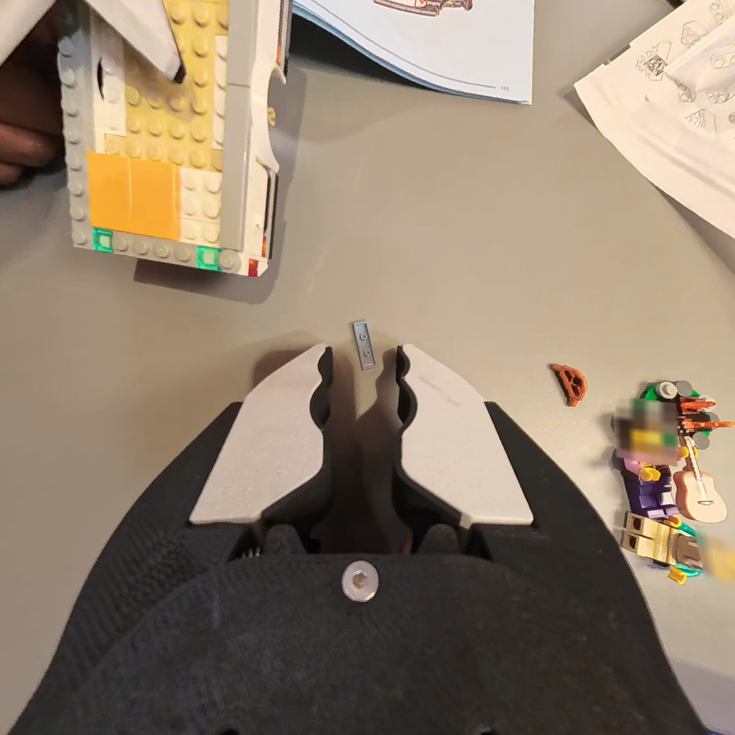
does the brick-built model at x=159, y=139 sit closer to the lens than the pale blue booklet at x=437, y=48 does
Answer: yep
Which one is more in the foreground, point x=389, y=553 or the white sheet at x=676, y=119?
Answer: Point x=389, y=553 is nearer the lens.
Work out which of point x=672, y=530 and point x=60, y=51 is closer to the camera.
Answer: The nearer one is point x=60, y=51.
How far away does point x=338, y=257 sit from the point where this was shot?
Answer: Roughly 15.9cm.
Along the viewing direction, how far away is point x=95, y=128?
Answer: Depth: 10.2cm.
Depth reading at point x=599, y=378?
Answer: 15.1cm or so.
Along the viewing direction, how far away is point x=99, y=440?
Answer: The camera is 13.8cm from point x=99, y=440.
